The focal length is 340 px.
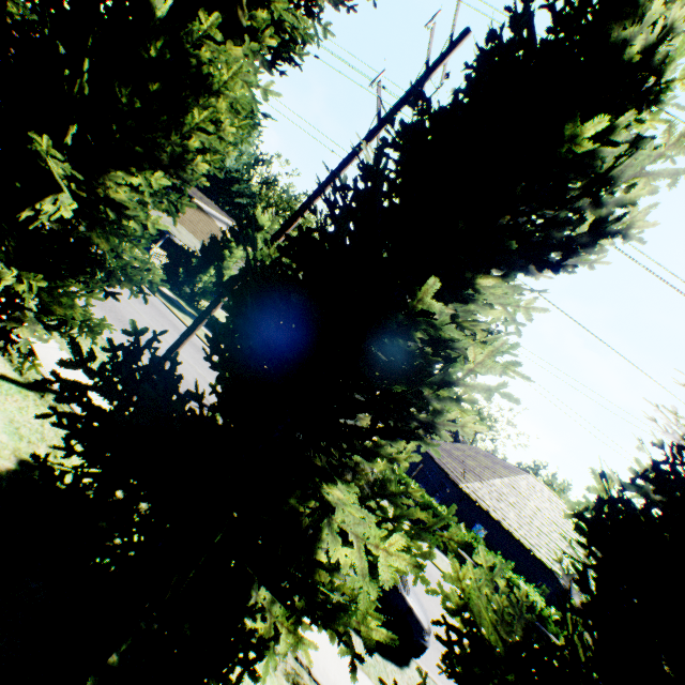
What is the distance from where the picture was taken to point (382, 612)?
8008 mm

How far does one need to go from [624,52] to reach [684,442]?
569 centimetres

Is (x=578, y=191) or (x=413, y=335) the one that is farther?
(x=578, y=191)

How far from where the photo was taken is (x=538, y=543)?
2258 cm

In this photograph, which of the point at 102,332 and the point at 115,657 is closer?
the point at 115,657

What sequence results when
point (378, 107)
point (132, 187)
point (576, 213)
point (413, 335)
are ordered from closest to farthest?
point (413, 335)
point (576, 213)
point (132, 187)
point (378, 107)

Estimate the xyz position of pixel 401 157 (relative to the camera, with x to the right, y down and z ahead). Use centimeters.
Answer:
(79, -245, 455)

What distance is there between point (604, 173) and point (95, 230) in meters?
6.56

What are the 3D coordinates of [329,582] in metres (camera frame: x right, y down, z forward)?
(-0.14, 2.56, 3.65)

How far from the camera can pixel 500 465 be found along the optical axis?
30422mm

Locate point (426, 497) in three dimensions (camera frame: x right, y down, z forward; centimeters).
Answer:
(511, 940, 2081)

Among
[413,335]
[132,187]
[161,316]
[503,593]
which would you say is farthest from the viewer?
[161,316]

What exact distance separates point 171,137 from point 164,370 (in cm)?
370

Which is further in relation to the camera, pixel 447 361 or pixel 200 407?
pixel 447 361

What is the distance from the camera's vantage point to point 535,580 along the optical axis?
21781 mm

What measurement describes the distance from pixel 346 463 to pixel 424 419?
40.2 inches

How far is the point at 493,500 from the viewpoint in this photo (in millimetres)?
23359

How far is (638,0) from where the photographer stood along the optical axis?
3.65 meters

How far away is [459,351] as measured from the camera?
4.07m

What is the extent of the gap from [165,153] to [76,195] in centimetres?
171

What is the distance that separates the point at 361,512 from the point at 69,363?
3421 mm

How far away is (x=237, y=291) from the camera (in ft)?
12.6

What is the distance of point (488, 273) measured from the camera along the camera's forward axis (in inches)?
152
